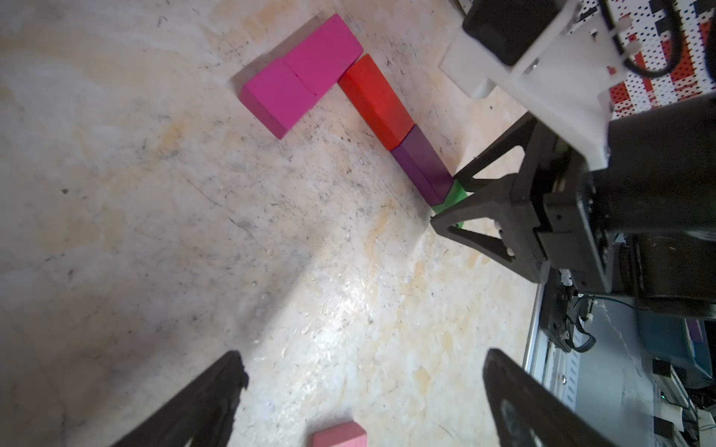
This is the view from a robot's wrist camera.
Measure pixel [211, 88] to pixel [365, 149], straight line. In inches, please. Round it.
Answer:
My estimate is 4 inches.
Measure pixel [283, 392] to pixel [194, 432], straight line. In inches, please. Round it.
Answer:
My estimate is 3 inches.
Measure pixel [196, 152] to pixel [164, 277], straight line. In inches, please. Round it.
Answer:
My estimate is 2 inches.
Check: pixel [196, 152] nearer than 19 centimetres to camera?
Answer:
yes
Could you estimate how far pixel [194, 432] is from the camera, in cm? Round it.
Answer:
7 centimetres, roughly.
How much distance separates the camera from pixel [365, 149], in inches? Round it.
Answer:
Maybe 7 inches.
